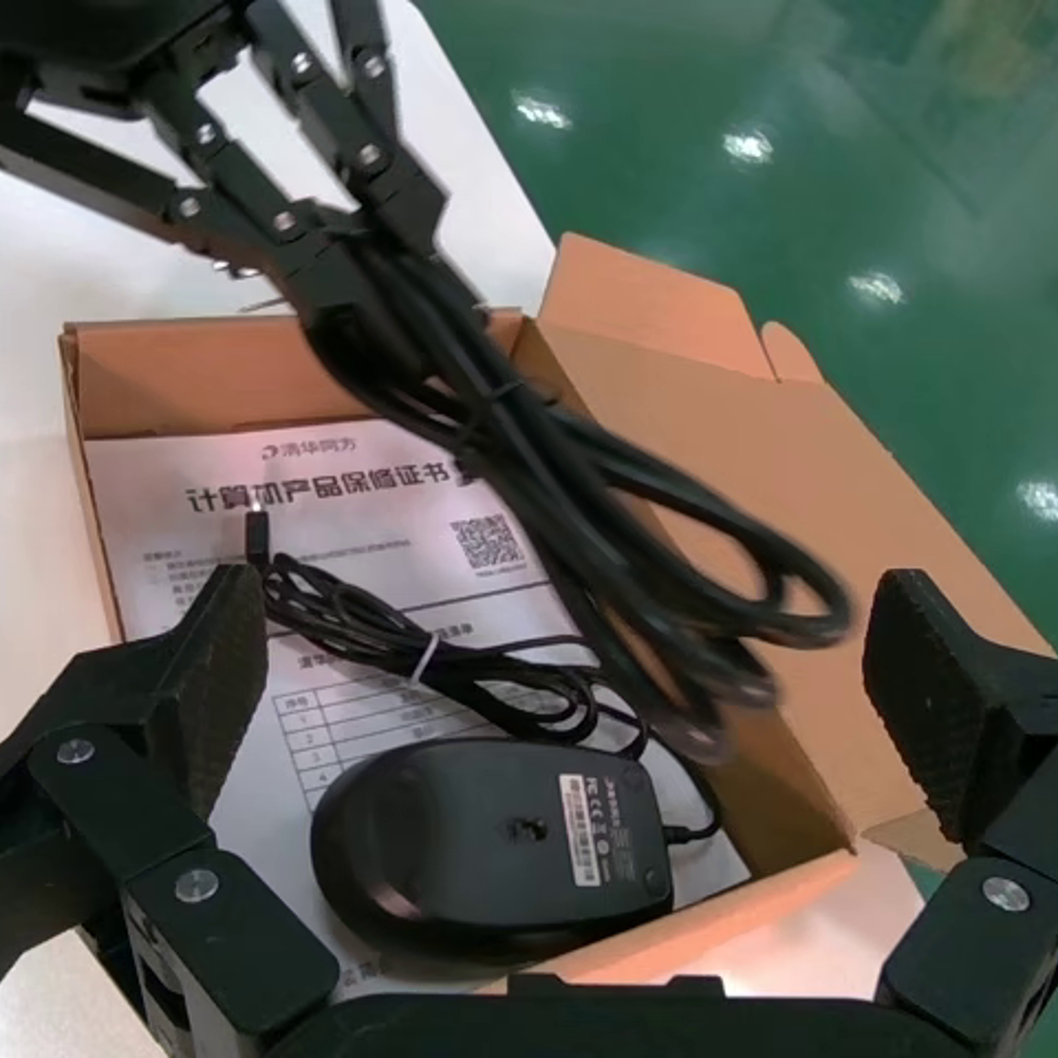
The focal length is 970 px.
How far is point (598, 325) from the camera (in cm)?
39.0
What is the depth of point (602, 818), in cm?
26.3
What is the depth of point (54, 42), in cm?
20.5
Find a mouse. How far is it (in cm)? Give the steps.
Pixel: (486, 838)
Edges: (311, 850), (666, 850)
Size in pixels = 666 - 311 = 355 px
Actual size ≈ 9.5 cm
Distance from the camera = focal length · actual size / size in pixels = 970 · 9.5 / 355 = 26.0 cm
